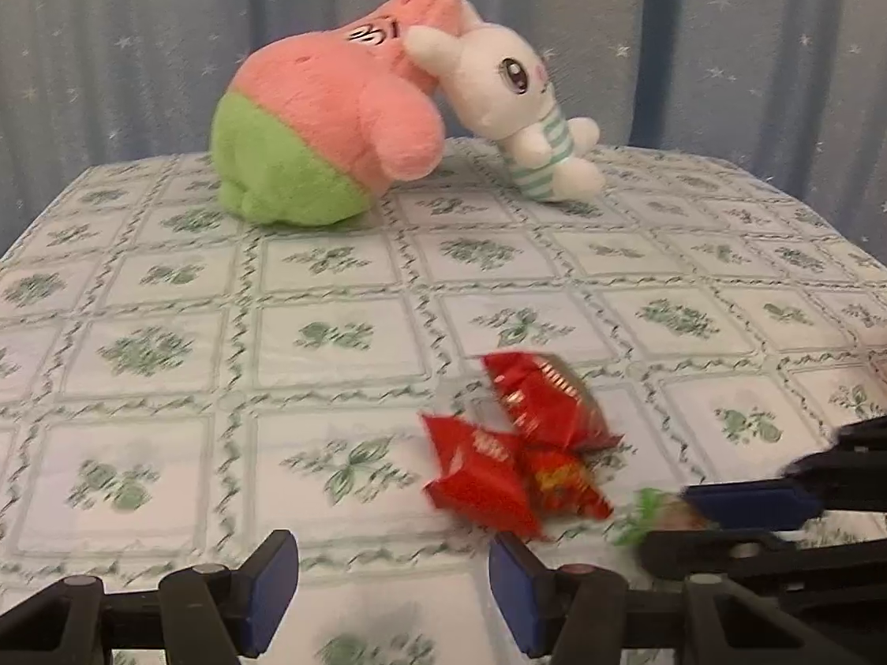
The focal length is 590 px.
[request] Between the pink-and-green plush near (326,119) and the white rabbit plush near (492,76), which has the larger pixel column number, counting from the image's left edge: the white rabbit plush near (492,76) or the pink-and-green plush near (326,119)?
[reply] the white rabbit plush
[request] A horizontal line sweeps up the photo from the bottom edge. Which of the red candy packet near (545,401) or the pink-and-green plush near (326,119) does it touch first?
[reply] the red candy packet
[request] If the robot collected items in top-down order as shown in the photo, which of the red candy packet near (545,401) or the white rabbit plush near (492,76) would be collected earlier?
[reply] the white rabbit plush
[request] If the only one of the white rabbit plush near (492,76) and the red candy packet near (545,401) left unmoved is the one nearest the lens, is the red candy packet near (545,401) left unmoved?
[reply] yes
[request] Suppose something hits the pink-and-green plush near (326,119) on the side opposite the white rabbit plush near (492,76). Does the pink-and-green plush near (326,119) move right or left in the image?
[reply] right
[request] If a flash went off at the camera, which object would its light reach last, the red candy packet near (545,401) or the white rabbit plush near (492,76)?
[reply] the white rabbit plush
